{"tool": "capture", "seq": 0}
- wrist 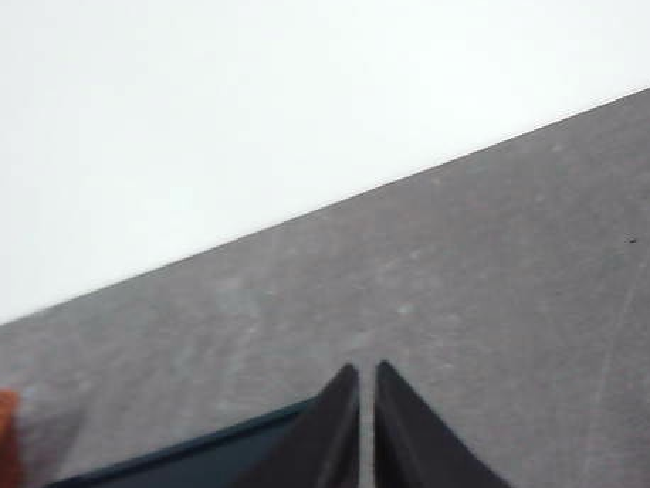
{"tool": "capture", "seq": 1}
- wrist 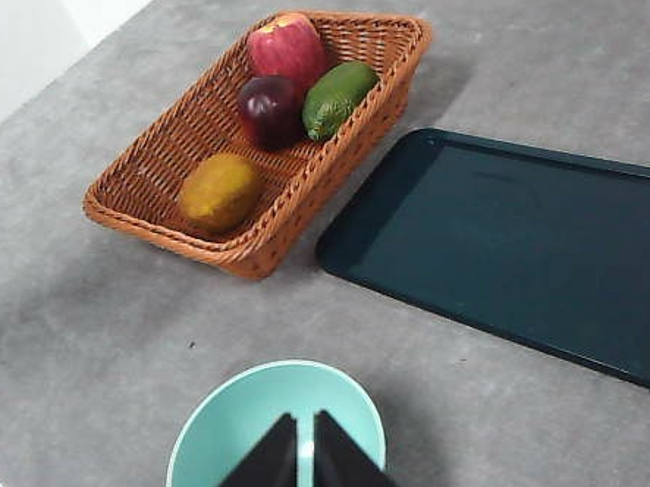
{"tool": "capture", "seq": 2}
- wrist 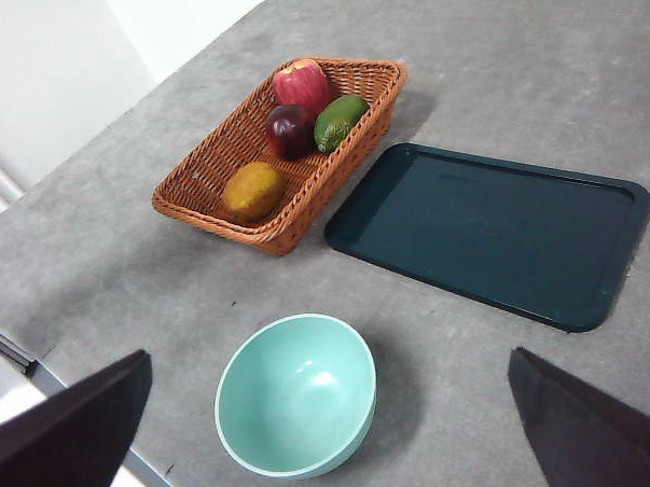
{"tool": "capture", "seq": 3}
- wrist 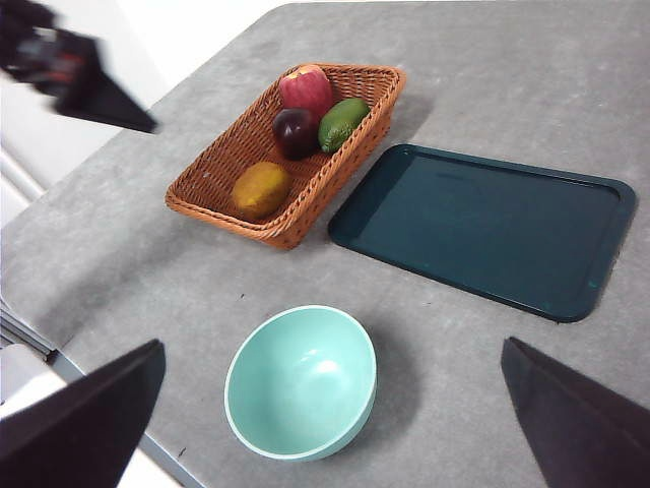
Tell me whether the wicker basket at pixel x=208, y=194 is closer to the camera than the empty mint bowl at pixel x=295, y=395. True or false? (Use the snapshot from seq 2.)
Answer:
false
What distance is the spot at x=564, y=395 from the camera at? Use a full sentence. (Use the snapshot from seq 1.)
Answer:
Measured from the camera, the spot at x=564, y=395 is 379 millimetres away.
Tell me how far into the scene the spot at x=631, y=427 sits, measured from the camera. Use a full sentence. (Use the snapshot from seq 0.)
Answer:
The depth of the spot at x=631, y=427 is 345 millimetres.
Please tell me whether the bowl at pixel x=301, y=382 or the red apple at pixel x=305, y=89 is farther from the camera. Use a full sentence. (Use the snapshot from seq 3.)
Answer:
Comparing the bowl at pixel x=301, y=382 with the red apple at pixel x=305, y=89, the object at greater depth is the red apple.
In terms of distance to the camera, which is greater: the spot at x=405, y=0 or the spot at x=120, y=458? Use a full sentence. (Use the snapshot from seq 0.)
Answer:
Of the spot at x=405, y=0 and the spot at x=120, y=458, the one sitting further away is the spot at x=405, y=0.
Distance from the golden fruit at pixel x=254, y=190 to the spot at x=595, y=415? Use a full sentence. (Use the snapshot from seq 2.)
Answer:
The golden fruit at pixel x=254, y=190 lies at a distance from the spot at x=595, y=415 of about 449 millimetres.
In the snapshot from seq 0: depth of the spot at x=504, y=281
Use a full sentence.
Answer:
The camera sees the spot at x=504, y=281 at a depth of 507 millimetres.
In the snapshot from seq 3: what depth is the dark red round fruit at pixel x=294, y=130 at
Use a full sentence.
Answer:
The range from the camera to the dark red round fruit at pixel x=294, y=130 is 552 millimetres.
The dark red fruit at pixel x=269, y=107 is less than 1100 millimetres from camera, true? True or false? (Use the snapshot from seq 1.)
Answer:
true
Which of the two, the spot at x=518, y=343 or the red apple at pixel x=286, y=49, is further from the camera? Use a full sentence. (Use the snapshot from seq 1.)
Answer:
Of the spot at x=518, y=343 and the red apple at pixel x=286, y=49, the more remote from the camera is the red apple at pixel x=286, y=49.
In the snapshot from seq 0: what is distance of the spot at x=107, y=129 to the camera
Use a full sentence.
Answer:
Measured from the camera, the spot at x=107, y=129 is 753 millimetres away.
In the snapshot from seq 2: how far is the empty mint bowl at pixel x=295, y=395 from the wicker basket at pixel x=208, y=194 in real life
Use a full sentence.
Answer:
The actual distance between the wicker basket at pixel x=208, y=194 and the empty mint bowl at pixel x=295, y=395 is close to 290 millimetres.
